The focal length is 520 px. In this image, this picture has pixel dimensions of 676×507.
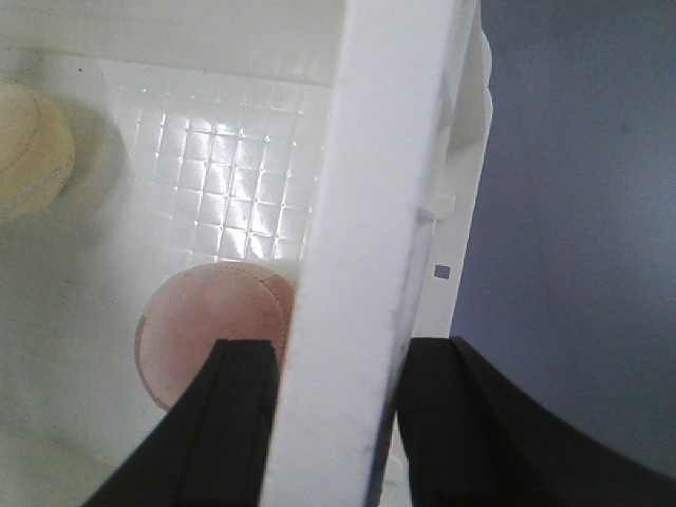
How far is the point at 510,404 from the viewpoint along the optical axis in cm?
8.4

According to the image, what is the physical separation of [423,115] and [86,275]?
1.137 ft

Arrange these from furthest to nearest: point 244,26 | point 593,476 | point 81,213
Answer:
1. point 81,213
2. point 244,26
3. point 593,476

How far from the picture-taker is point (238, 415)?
0.084 m

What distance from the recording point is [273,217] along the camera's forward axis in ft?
1.089

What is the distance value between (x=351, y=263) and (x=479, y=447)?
3.4cm

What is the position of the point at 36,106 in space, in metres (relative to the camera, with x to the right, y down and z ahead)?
(-0.187, -0.083, 0.327)

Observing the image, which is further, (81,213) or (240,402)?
(81,213)

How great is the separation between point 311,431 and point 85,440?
0.344 metres

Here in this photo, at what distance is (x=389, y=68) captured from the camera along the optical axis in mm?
77

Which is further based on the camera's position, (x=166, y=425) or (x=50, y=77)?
(x=50, y=77)

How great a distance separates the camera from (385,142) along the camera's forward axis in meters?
0.077

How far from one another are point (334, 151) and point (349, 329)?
0.026 meters

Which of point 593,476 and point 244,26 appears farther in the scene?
point 244,26

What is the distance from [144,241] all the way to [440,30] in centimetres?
31.7

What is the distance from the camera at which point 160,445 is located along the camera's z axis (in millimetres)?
77

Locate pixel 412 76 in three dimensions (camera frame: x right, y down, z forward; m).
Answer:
(0.011, -0.024, 0.077)

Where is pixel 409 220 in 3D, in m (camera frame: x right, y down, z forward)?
(0.010, -0.003, 0.076)

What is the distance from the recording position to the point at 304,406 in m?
0.075

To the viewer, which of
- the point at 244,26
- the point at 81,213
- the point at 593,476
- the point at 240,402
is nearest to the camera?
the point at 593,476

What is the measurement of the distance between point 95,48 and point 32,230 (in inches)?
5.37

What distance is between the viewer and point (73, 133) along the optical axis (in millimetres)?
354

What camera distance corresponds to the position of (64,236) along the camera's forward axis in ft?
1.208
